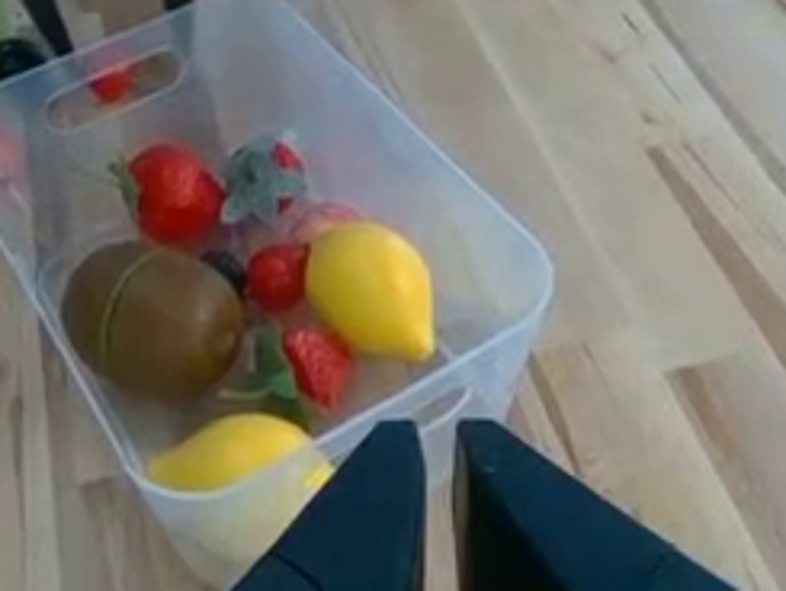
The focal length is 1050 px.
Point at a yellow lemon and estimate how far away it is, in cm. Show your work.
Pixel: (367, 268)
Opposite edges: (370, 223), (370, 351)
Apparent span = 351 - 223 = 128 px
Real span ≈ 4.1 cm
Distance from the camera = focal length * real span / apparent span = 1050 * 4.1 / 128 = 33.6 cm
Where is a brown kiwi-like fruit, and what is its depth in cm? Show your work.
Pixel: (152, 309)
Opposite edges: (119, 384), (183, 255)
Apparent span = sqrt((183 - 119)^2 + (384 - 255)^2) = 144 px
Real span ≈ 4.9 cm
Distance from the camera = focal length * real span / apparent span = 1050 * 4.9 / 144 = 35.7 cm
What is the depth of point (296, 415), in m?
0.349
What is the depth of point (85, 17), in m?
0.521
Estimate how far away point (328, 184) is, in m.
0.432
